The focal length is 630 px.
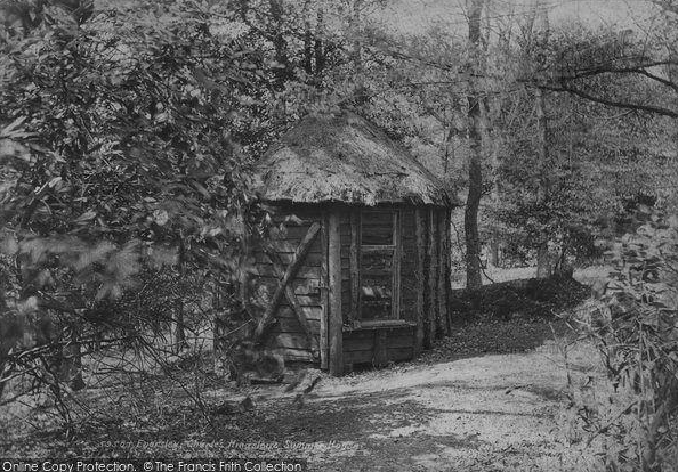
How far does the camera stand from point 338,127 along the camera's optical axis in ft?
19.6

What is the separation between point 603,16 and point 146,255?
298 centimetres

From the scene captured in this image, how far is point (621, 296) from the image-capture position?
2.97 m

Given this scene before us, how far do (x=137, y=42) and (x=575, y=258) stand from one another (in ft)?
8.20

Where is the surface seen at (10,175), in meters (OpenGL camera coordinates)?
(-1.16, 0.22, -2.21)

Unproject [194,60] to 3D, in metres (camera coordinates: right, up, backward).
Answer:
(-0.59, 0.71, -2.54)

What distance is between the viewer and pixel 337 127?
5965 millimetres

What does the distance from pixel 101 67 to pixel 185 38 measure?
36 centimetres

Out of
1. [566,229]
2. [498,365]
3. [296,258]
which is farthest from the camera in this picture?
[296,258]

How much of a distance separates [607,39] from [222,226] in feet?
8.51

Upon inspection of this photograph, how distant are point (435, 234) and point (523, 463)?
12.3 feet

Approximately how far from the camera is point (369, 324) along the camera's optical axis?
571 centimetres

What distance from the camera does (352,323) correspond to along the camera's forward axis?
18.0ft

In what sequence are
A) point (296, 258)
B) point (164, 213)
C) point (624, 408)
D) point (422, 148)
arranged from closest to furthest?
point (164, 213), point (624, 408), point (296, 258), point (422, 148)

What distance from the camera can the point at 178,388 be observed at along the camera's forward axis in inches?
123

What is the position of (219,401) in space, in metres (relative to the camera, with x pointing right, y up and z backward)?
(-0.59, -0.82, -3.07)

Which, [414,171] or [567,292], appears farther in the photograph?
[414,171]

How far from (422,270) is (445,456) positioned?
3236mm

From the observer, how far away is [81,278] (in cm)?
187

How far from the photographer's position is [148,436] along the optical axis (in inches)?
122

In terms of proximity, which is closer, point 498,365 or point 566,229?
point 566,229

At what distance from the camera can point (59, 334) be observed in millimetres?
2449

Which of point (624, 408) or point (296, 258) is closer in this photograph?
point (624, 408)
